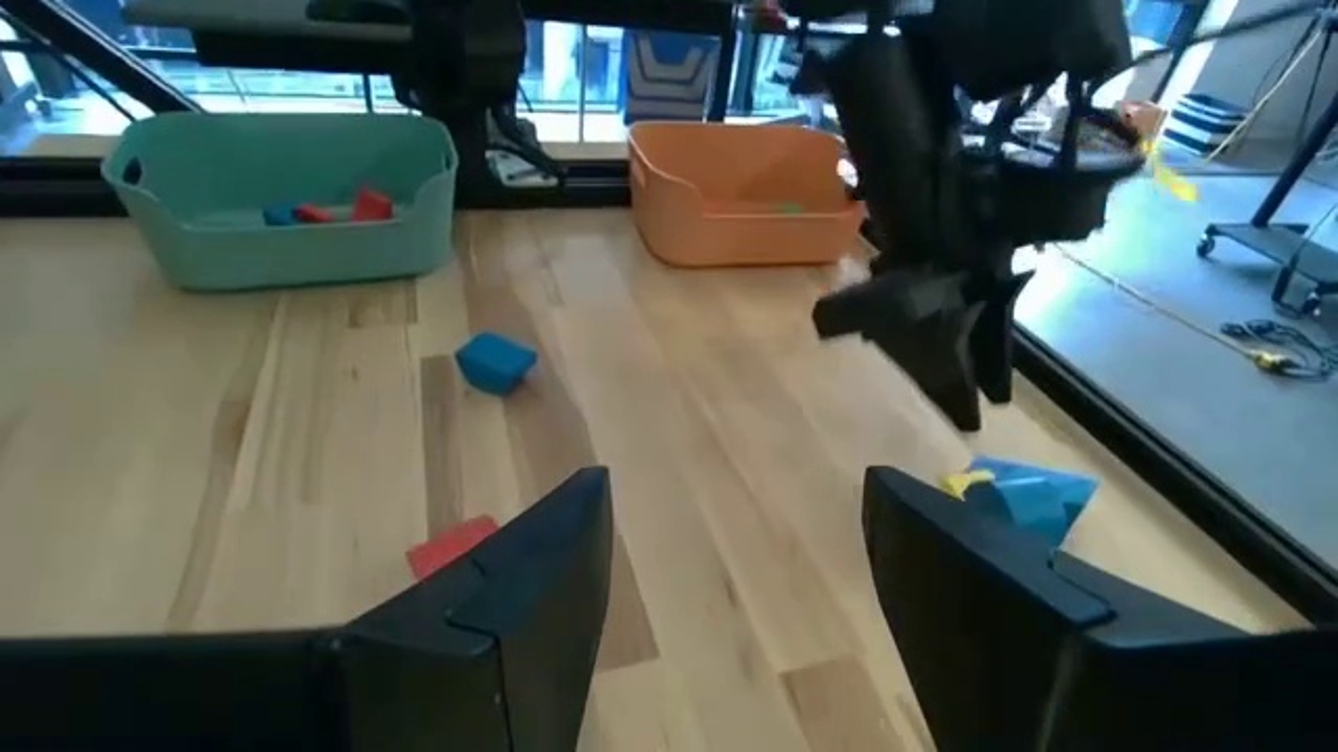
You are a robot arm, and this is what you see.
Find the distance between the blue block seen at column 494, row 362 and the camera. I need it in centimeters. 39.2 centimetres
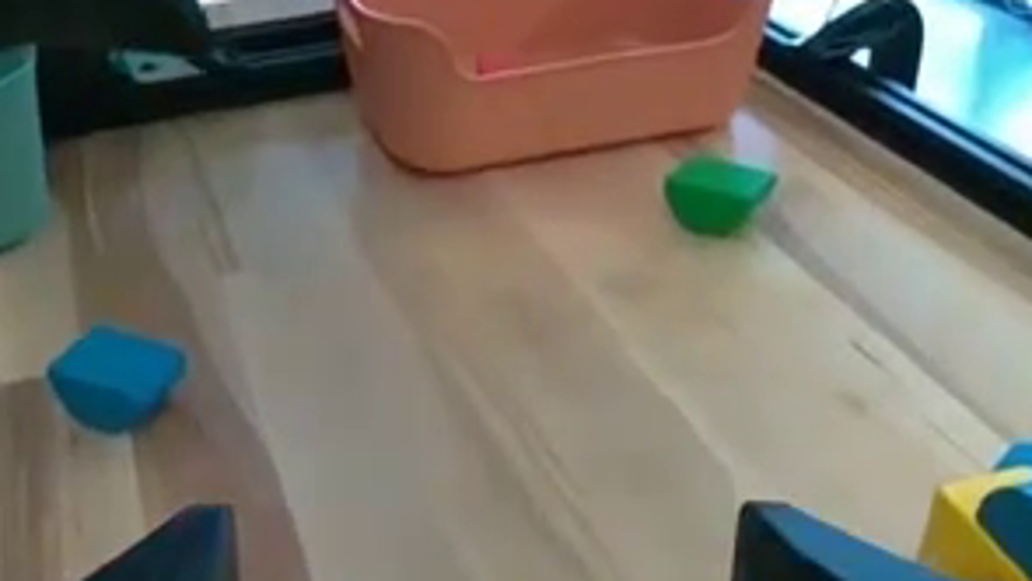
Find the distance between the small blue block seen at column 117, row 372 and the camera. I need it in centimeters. 38.2 centimetres
